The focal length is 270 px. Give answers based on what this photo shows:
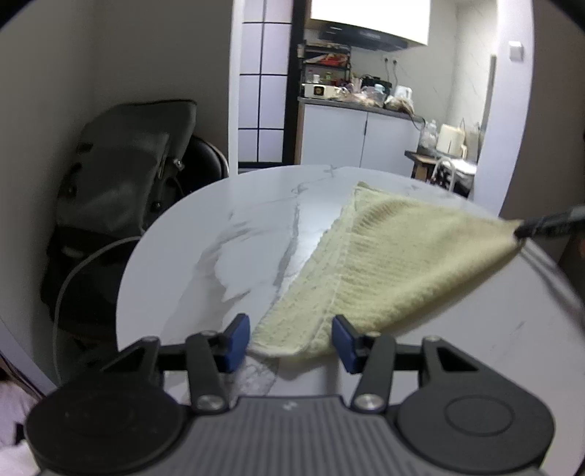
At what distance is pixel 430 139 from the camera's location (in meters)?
1.98

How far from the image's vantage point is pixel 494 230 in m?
0.31

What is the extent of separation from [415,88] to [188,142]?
248.0cm

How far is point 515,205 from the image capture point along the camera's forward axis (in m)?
0.92

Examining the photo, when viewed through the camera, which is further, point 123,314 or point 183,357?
point 123,314

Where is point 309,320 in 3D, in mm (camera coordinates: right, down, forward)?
(14, 41, 176)

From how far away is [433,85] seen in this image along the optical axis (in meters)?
2.02

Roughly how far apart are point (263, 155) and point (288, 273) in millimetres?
2528

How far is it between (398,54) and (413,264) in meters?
2.70

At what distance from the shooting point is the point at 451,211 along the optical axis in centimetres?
34.5

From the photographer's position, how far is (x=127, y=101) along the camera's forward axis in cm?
63.6

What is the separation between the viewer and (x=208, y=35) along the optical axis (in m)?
0.56

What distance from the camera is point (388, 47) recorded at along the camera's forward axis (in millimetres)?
1683

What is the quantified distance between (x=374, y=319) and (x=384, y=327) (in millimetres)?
10

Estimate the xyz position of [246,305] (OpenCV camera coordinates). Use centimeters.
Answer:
(-3.0, 3.4, 19.0)

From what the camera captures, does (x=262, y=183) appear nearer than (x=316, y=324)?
No

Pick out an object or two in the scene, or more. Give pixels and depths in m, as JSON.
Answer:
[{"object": "round white marble table", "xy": [227, 256], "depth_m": 0.236}, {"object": "dark bag", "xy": [124, 175], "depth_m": 0.532}]
